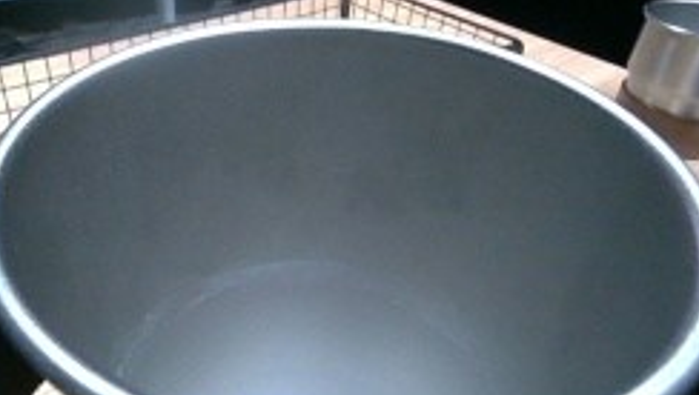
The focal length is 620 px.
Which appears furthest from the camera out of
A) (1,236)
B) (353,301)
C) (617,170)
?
(353,301)

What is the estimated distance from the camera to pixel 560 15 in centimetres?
136.3

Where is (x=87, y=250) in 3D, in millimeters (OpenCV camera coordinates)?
(-37, 8, 84)

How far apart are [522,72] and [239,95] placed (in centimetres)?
4.2

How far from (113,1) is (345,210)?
7.439ft

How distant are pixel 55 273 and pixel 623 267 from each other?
0.229 ft

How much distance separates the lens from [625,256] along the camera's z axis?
0.08m

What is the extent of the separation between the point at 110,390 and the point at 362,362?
0.297 feet

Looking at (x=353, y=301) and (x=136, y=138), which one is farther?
(x=353, y=301)

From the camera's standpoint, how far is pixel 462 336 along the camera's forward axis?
108 millimetres

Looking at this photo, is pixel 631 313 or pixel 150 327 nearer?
pixel 631 313

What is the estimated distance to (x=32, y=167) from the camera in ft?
0.23

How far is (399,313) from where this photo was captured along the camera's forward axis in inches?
4.81

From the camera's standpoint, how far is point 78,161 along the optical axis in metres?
0.08

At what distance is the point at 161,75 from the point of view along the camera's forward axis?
87 millimetres

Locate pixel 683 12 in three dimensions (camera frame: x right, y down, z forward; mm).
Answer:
(224, -126, 454)

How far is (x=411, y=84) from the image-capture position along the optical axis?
97 millimetres

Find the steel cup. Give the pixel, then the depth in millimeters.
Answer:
[353, 261], 123 millimeters
